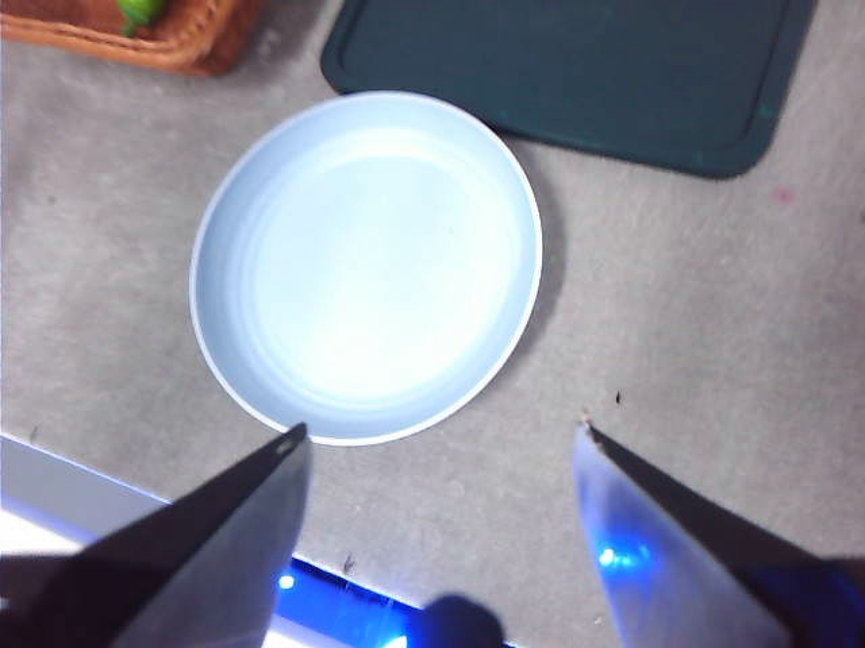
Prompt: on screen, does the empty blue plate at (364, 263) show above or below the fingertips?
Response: above

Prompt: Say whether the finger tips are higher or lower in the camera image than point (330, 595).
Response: higher

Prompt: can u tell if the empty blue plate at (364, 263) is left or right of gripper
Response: left

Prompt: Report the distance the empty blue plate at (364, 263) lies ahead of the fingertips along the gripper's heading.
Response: 24.4 centimetres

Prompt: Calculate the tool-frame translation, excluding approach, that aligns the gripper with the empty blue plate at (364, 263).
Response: left 4.7 centimetres / down 2.6 centimetres

